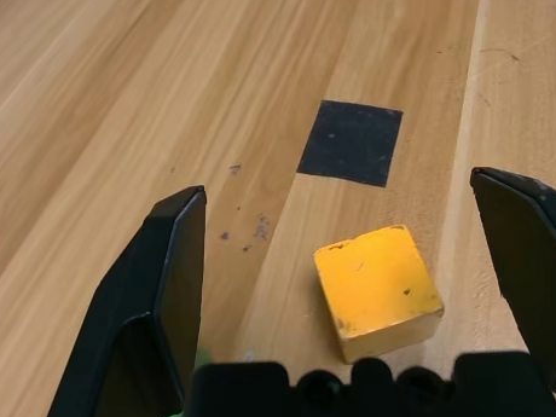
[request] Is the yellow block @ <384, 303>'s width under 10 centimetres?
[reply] yep
